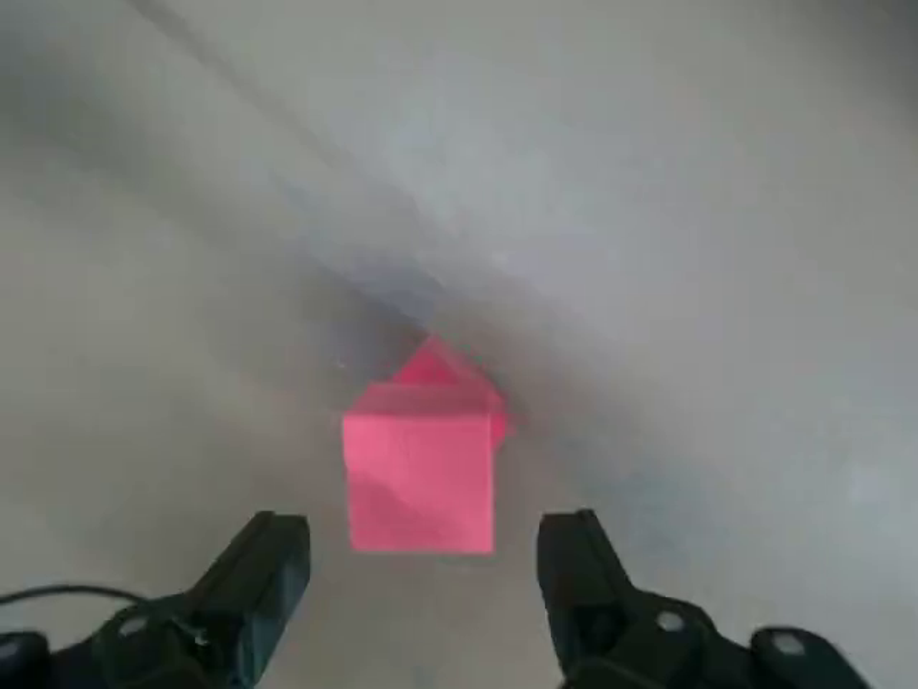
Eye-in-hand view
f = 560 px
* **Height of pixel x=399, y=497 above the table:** 13 centimetres
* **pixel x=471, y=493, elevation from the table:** 13 centimetres
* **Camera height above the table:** 34 centimetres
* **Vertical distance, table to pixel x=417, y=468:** 13 centimetres
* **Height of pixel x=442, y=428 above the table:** 13 centimetres
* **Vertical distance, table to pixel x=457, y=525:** 13 centimetres
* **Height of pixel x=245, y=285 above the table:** 0 centimetres
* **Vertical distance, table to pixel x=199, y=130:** 0 centimetres
